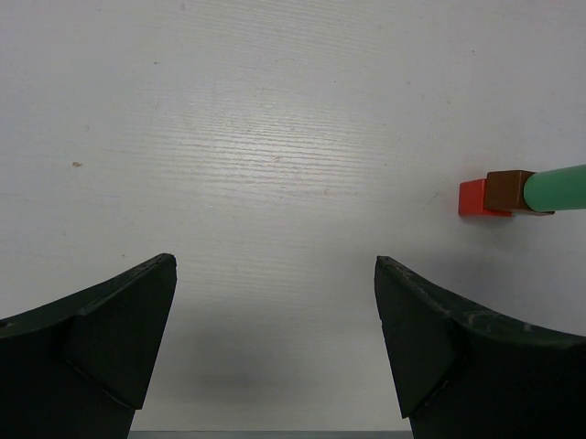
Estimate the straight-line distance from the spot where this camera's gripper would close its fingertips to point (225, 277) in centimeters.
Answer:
15.2

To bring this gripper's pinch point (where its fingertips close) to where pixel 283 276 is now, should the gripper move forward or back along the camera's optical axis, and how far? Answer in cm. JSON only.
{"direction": "forward", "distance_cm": 14.9}

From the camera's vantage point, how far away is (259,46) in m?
0.298

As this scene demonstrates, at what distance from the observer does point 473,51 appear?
0.323 meters

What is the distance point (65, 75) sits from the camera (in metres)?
0.278

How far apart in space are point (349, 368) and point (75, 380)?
0.859 ft

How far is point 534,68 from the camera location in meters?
0.331

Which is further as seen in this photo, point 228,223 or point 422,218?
point 422,218

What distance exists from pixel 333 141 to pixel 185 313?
0.615 feet

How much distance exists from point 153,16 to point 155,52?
29 mm

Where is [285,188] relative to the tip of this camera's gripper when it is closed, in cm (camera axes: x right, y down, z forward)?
(0.5, -4.5, 15.0)

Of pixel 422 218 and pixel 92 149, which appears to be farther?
pixel 422 218

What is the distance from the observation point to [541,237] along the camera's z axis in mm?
330

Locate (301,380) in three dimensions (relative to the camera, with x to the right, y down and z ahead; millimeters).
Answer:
(13, 132, 300)

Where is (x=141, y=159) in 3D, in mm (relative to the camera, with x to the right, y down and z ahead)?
(-115, -50, 285)

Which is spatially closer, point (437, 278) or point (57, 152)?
point (57, 152)

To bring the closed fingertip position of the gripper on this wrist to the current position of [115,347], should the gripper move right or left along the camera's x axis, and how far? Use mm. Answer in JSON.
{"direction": "left", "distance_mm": 42}

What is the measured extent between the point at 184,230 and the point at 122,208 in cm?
5.1

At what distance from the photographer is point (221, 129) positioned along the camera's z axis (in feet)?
0.962

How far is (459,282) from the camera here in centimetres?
31.9

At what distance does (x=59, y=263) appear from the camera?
10.87 inches

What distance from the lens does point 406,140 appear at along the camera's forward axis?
1.030ft

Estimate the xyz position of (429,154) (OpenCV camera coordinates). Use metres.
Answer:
(0.127, -0.061, 0.317)

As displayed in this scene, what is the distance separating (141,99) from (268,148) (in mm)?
108
